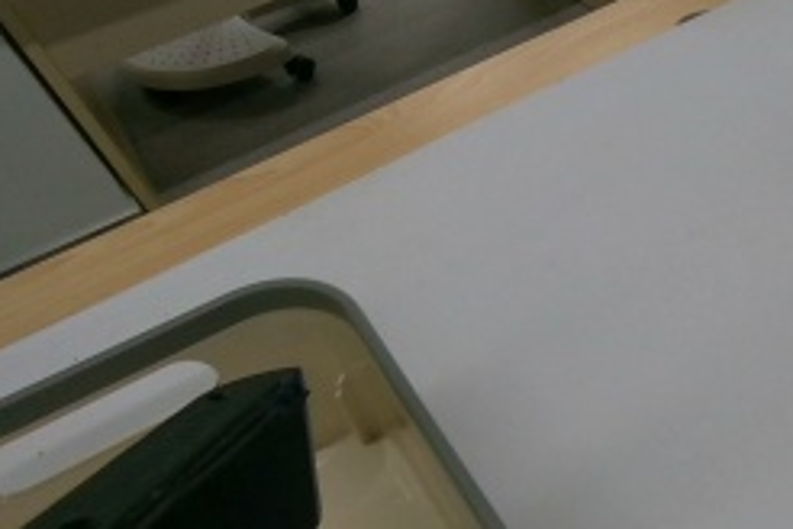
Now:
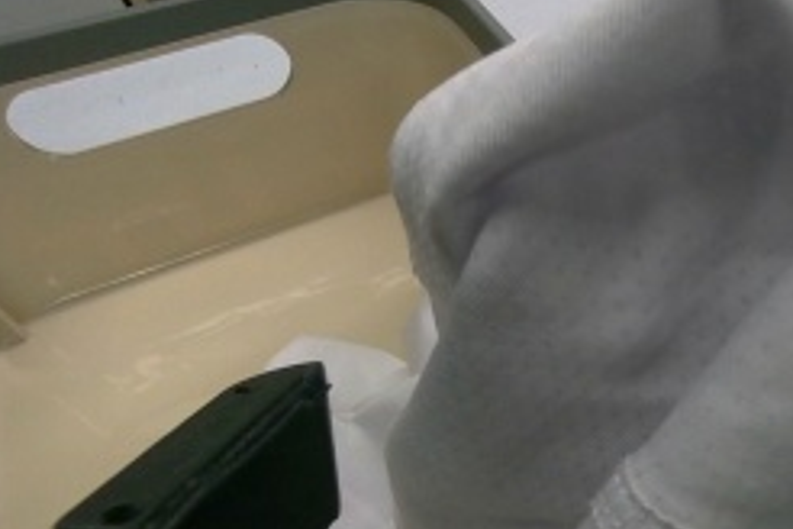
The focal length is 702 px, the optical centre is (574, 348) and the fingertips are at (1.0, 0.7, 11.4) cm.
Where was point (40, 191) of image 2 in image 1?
out of view
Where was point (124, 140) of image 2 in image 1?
[60, 473]
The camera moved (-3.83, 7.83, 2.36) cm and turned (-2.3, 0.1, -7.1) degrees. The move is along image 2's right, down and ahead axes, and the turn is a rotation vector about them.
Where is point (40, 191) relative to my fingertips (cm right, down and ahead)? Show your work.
In image 1: out of view, so can't triangulate
Depth by eye ≈ 22.3 cm
Right of the camera ≈ -17.2 cm
Down from the camera ≈ -5.0 cm
Offset = (right, down, depth) - fingertips = (-17.2, -5.0, 22.3) - (1.0, 0.7, 11.4) = (-18.2, -5.7, 10.9) cm
Between the fingers? no
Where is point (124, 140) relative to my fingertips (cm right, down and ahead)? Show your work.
In image 1: (60, 473)
Lens distortion: small
With the camera's turn undone = (60, 473) rotated by (2.3, -0.1, 7.1) degrees = (51, 380)
Parallax in y = 380 - 140 = 240 px
Pixels from centre = 380 - 348 = 32 px
Depth = (focal length * move down - pixels from centre * move ahead) / parallax = (702 * 7.83 - 32 * 2.36) / 240 = (5496.66 - 75.52) / 240 = 5421.14 / 240 = 22.6 cm
Right of the camera ≈ -14.7 cm
Down from the camera ≈ -6.8 cm
Offset = (right, down, depth) - fingertips = (-14.7, -6.8, 22.6) - (1.0, 0.7, 11.4) = (-15.7, -7.5, 11.2) cm
Between the fingers? no
